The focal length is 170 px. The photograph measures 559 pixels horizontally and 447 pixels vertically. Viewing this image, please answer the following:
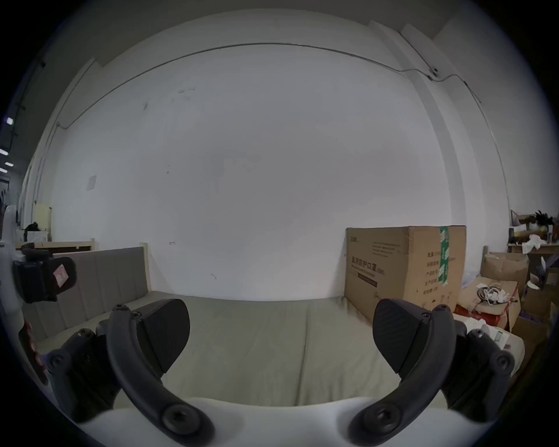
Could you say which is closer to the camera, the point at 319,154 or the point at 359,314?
the point at 359,314

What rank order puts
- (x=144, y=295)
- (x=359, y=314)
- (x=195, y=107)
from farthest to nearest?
(x=195, y=107)
(x=144, y=295)
(x=359, y=314)

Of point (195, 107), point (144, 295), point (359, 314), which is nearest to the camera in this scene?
point (359, 314)

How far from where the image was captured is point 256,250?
42.70 inches

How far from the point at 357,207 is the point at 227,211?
3.033ft

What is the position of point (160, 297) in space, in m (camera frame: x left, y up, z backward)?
(0.865, -0.536, -0.928)

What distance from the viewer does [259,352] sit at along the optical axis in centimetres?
51.2

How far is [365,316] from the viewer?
0.744 m

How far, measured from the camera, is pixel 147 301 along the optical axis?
81.5 centimetres

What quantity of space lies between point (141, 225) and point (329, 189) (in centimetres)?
150.1

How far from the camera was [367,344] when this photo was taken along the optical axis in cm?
49.9

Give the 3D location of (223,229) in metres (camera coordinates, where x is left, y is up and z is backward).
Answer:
(0.381, -0.038, -1.081)

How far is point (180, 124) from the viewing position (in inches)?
43.23

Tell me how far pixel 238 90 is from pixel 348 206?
1.370 meters

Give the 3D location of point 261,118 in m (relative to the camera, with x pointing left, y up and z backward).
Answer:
(0.141, 0.825, -1.121)

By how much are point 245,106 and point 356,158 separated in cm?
98.7

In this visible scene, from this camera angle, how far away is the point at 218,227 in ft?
3.544

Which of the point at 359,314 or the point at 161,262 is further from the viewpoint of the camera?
the point at 161,262

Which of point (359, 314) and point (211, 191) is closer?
point (359, 314)

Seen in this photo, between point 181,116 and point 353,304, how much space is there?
200.8 centimetres

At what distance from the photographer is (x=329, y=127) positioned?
3.710 ft

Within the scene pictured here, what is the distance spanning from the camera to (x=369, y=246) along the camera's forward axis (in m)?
0.807

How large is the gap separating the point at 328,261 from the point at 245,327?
0.695 metres
